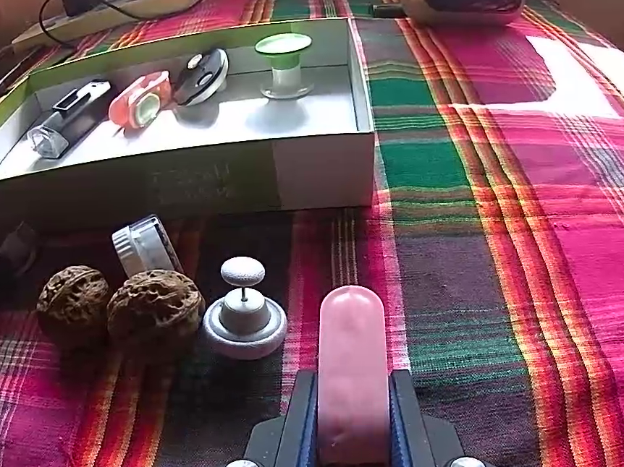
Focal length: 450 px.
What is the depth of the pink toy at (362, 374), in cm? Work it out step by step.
Actual size ≈ 1.8 cm
Edges: (318, 374), (388, 374)
Size in pixels = 388 - 318 = 70 px
Depth = focal length × actual size / size in pixels = 450 × 1.8 / 70 = 11.6 cm
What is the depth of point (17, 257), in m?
0.16
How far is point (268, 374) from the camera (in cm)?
13.6
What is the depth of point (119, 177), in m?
0.16
